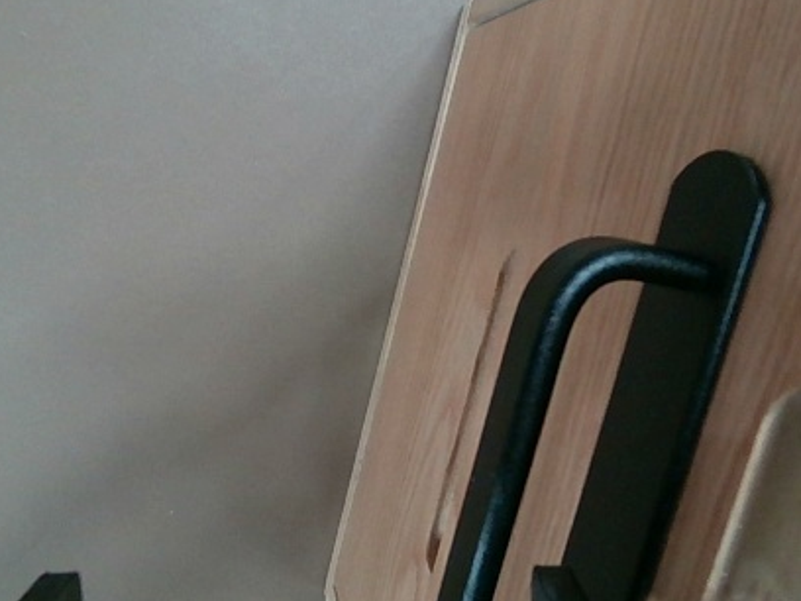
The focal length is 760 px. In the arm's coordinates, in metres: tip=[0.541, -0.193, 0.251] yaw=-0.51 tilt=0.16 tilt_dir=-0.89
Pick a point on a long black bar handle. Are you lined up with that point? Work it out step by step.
Long black bar handle: at (582, 266)
Spot straight below the gripper: (263, 300)
Offset right in the picture ≈ 0.052 m
Offset up in the picture ≈ 0.062 m
Picture right, in the arm's axes = (cos(yaw), sin(yaw)) = (cos(-0.51), sin(-0.51)) = (0.873, -0.488)
Picture up, in the arm's axes = (-sin(yaw), cos(yaw)) = (0.488, 0.873)
Move = offset right × picture right + offset up × picture up = 0.052 × (0.873, -0.488) + 0.062 × (0.488, 0.873) = (0.076, 0.029) m
Goal = tip + move = (0.541, -0.193) + (0.076, 0.029) = (0.617, -0.164) m
Length of the move = √(0.076² + 0.029²) = 0.081 m
Lined up (within 0.02 m)? 0.081 ≥ 0.02, so no
